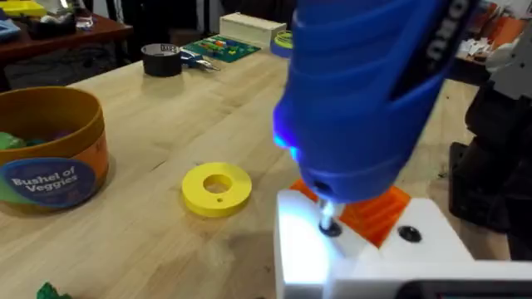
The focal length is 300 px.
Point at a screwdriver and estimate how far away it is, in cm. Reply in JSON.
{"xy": [366, 91], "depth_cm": 9.1}
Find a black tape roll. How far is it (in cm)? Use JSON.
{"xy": [162, 60], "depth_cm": 65.4}
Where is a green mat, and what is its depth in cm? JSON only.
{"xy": [220, 48], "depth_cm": 85.7}
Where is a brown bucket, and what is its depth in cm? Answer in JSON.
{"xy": [58, 154], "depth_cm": 30.1}
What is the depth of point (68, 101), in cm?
39.1
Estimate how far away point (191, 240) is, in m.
0.33
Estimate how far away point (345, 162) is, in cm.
10.8
